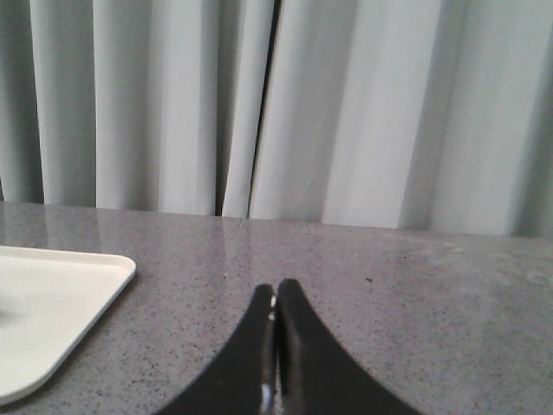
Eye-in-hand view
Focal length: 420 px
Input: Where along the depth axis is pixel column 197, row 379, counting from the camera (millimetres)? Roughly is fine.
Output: 71 mm.
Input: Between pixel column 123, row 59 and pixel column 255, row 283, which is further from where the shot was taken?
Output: Pixel column 123, row 59.
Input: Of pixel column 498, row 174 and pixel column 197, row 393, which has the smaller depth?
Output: Pixel column 197, row 393.
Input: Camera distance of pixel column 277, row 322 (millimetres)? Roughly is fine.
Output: 91 mm.
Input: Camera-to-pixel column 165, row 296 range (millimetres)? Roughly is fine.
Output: 420 mm.
